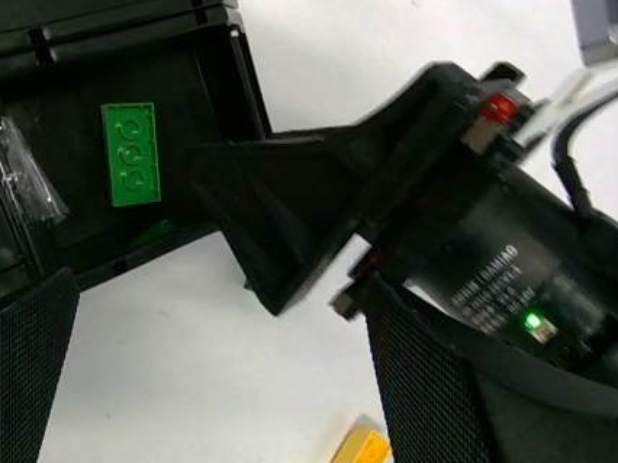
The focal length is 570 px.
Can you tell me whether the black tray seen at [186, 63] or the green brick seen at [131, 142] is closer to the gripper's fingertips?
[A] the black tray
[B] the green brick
[B]
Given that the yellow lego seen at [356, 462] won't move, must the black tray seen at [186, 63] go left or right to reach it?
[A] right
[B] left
[A]
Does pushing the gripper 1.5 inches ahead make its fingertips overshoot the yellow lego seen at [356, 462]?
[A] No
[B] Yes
[A]
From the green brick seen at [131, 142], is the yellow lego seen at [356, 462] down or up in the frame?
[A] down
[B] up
[A]
